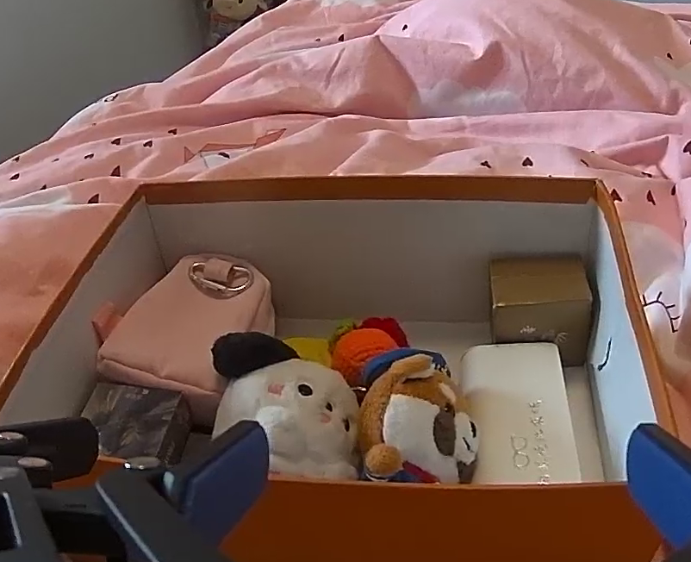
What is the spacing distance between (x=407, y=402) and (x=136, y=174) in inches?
16.26

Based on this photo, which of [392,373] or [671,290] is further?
[671,290]

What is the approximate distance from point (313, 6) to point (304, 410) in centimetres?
93.2

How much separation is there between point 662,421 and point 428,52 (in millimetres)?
588

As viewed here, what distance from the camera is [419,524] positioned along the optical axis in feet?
0.713

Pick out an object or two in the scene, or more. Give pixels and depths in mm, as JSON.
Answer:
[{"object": "orange open box", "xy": [376, 190], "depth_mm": 387}]

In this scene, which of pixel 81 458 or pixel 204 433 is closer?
pixel 81 458

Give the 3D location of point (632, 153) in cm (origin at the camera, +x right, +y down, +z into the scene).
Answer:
(26.0, -11.8, 54.2)

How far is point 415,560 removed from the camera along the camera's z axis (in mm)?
230

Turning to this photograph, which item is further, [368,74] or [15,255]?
[368,74]

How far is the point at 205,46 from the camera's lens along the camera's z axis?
219.3 cm

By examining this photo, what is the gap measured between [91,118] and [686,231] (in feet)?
2.173

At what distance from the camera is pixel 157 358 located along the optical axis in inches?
13.83

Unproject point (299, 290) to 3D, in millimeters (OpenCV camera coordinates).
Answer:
(-32, 7, 445)

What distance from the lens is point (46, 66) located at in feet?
5.184

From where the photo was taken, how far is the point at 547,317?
1.197ft

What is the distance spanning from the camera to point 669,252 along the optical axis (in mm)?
439

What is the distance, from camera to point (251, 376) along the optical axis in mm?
317
